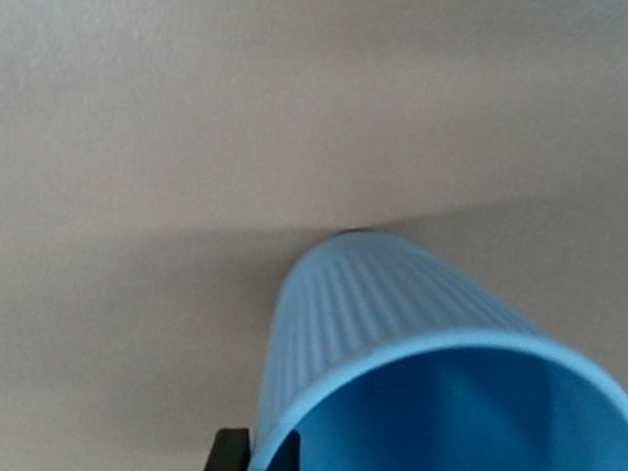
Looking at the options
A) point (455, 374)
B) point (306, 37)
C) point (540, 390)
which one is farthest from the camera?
point (455, 374)

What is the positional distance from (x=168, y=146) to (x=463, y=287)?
10.0cm

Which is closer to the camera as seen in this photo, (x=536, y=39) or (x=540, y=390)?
(x=540, y=390)

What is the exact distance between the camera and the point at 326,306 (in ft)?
0.558

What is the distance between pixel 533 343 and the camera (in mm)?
139

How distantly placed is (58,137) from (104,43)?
3.3 cm

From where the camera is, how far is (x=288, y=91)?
0.216 metres

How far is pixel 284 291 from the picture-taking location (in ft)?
0.732

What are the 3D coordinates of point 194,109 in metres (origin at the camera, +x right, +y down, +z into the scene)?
(-0.037, -0.039, 0.217)

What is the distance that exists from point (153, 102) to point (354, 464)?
0.413ft

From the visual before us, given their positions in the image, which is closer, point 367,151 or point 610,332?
point 367,151

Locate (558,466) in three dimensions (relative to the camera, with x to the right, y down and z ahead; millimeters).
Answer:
(61, 57, 178)

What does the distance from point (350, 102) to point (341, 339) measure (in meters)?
0.095

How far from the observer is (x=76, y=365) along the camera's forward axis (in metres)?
0.243

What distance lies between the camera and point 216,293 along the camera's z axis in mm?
236

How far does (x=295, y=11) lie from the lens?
0.686 ft

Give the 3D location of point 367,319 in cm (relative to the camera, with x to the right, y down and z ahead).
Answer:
(1.1, 1.8, 15.1)

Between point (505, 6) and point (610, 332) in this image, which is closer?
point (505, 6)

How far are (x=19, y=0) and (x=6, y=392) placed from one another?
13.2cm

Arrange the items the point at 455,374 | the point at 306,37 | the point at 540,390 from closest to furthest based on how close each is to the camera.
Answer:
the point at 540,390 < the point at 306,37 < the point at 455,374

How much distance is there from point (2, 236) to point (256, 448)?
5.25 inches

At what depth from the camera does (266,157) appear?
0.730 ft

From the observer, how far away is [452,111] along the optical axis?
22.0 centimetres
